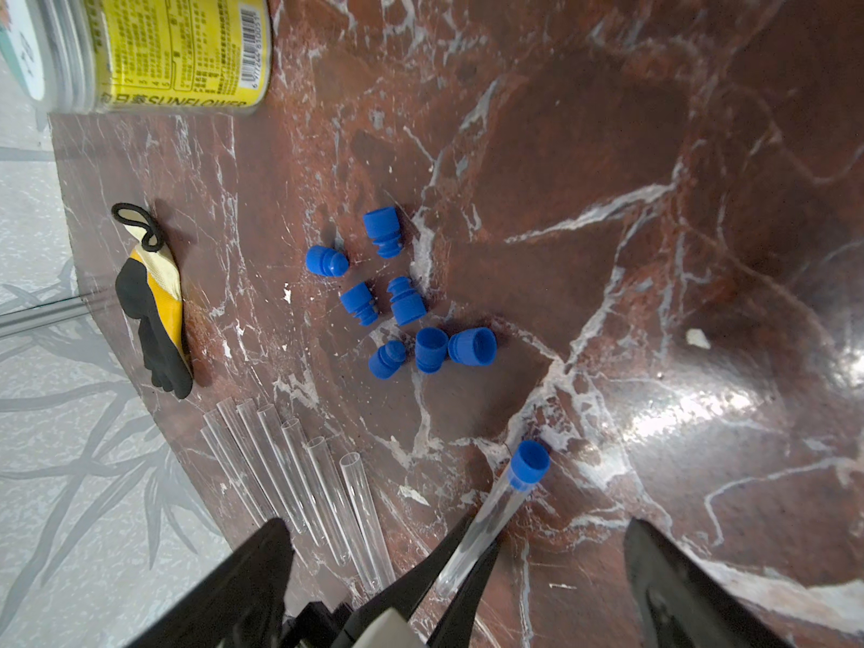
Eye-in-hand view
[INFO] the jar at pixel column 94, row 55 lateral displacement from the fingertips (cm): 13.8 left
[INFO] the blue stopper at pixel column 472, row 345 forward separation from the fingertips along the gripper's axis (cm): 7.3
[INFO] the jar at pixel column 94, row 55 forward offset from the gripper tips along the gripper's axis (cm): 10.3
